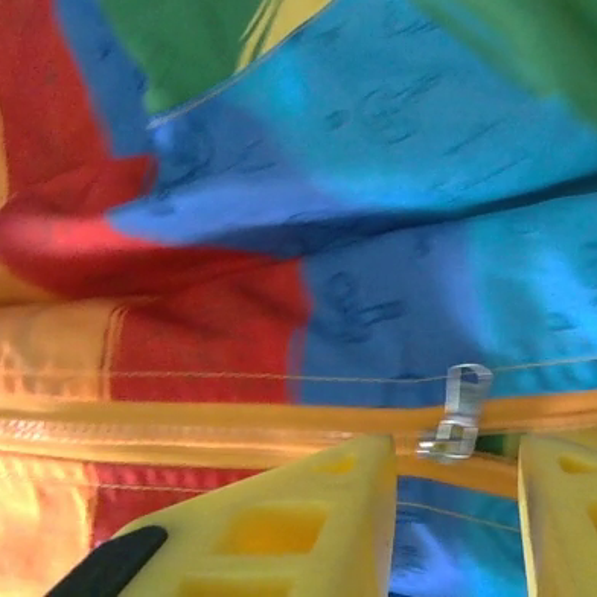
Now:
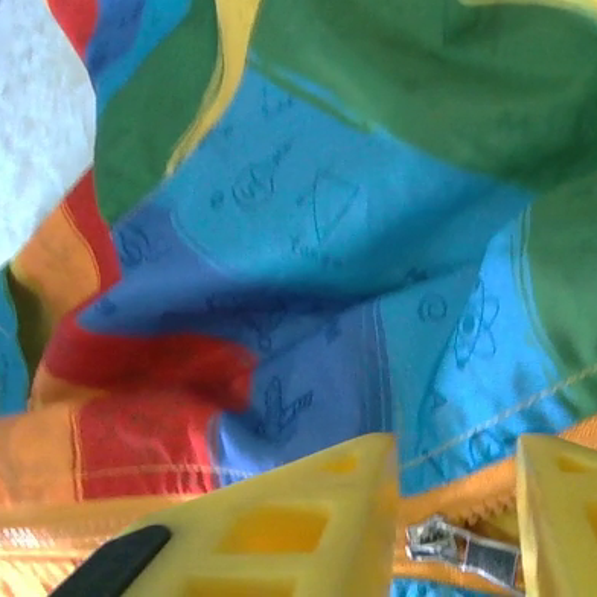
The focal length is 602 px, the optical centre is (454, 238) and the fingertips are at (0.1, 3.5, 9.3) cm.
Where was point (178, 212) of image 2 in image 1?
[273, 122]
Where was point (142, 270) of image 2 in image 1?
[218, 179]
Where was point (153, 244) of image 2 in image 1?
[222, 148]
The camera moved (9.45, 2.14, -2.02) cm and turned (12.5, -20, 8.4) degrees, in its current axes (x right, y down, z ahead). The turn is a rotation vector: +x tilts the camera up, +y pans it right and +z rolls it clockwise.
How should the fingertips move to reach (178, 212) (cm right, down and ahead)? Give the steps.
In image 1: (273, 122)
Lens distortion: small
With the camera's turn undone = (273, 122) rotated by (-12.5, 20, -8.4) degrees = (485, 269)
Parallax in x = 485 − 178 = 307 px
Pixels from centre = 485 − 454 = 31 px
Depth = (focal length × move right − pixels from centre × move ahead) / parallax = (602 × 9.45 − 31 × (-2.02)) / 307 = (5688.9 − (-62.62)) / 307 = 5751.52 / 307 = 18.7 cm
Right of the camera = (x − centre x) × depth / focal length = (178 − 454) × 18.7 / 602 = -8.6 cm
Down from the camera = (y − centre y) × depth / focal length = (212 − 238) × 18.7 / 602 = -0.8 cm
From the fingertips = (right, down, depth) − fingertips = (-8.6, -0.8, 18.7) − (0.1, 3.5, 9.3) = (-8.7, -4.3, 9.4) cm
Is that point where the fingertips would close? no
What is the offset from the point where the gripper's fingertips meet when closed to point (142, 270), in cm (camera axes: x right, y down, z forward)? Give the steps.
In image 1: (218, 179)
Lens distortion: small
With the camera's turn undone = (218, 179) rotated by (-12.5, 20, -8.4) degrees = (442, 329)
Parallax in x = 442 − 142 = 300 px
Pixels from centre = 442 − 454 = -12 px
Depth = (focal length × move right − pixels from centre × move ahead) / parallax = (602 × 9.45 − (-12) × (-2.02)) / 300 = (5688.9 − 24.24) / 300 = 5664.66 / 300 = 18.9 cm
Right of the camera = (x − centre x) × depth / focal length = (142 − 454) × 18.9 / 602 = -9.8 cm
Down from the camera = (y − centre y) × depth / focal length = (270 − 238) × 18.9 / 602 = 1.0 cm
From the fingertips = (right, down, depth) − fingertips = (-9.8, 1.0, 18.9) − (0.1, 3.5, 9.3) = (-9.9, -2.5, 9.6) cm
Is that point where the fingertips would close? no
